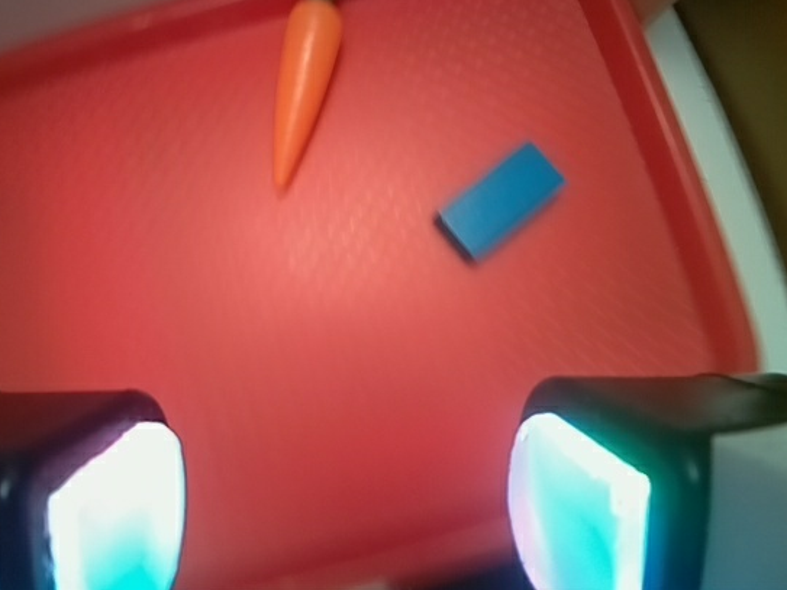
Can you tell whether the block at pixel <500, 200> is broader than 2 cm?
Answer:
Yes.
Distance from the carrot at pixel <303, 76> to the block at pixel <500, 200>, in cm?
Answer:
12.3 cm.
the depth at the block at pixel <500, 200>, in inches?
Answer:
9.7 in.
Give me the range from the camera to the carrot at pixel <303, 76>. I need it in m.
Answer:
0.255 m.
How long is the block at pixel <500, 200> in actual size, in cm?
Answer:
6.6 cm.
